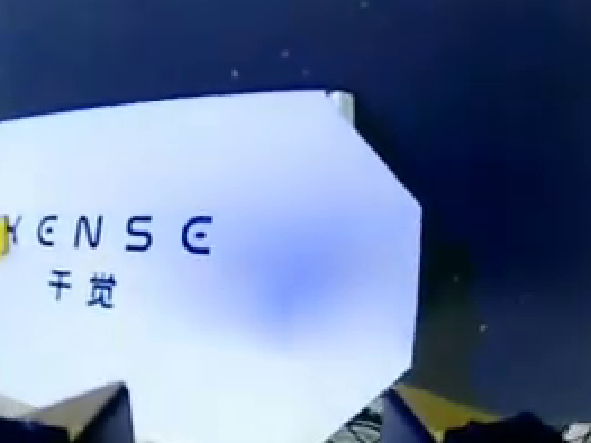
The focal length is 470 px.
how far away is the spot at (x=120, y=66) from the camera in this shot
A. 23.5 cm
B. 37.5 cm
A. 23.5 cm
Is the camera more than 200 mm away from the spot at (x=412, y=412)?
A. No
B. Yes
A. No
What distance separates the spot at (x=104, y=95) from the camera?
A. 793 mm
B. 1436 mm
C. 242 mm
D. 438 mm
C. 242 mm
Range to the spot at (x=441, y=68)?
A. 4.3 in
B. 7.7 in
B. 7.7 in
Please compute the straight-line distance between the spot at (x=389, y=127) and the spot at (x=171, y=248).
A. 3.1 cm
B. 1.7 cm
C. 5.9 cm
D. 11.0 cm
D. 11.0 cm
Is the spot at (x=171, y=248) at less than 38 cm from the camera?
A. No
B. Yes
B. Yes
